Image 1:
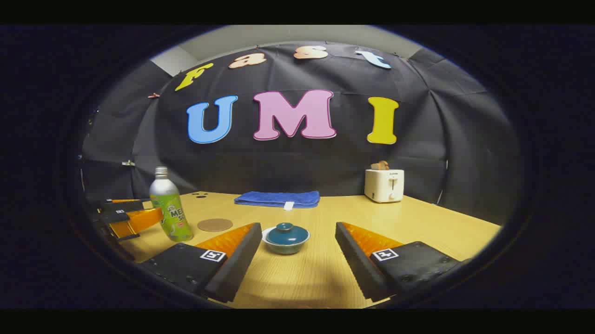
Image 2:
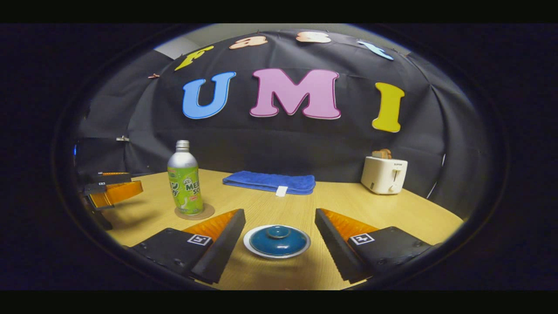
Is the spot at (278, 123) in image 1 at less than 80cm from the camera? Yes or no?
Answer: yes
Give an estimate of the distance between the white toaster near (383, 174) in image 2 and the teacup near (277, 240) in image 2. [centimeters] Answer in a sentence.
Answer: The straight-line distance between the white toaster near (383, 174) in image 2 and the teacup near (277, 240) in image 2 is 44.2cm.
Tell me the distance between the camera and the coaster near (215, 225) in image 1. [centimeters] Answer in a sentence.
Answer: The coaster near (215, 225) in image 1 appears at a camera distance of 28.9cm.
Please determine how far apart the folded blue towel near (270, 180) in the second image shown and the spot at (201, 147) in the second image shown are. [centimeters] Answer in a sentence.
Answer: The folded blue towel near (270, 180) in the second image shown and the spot at (201, 147) in the second image shown are 41.0cm apart.
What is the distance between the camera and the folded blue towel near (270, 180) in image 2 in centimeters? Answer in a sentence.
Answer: The distance from the camera to the folded blue towel near (270, 180) in image 2 is 50.5cm.
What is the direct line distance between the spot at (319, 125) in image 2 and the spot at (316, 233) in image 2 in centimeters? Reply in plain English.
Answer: Straight-line distance, the spot at (319, 125) in image 2 to the spot at (316, 233) in image 2: 43.1cm.
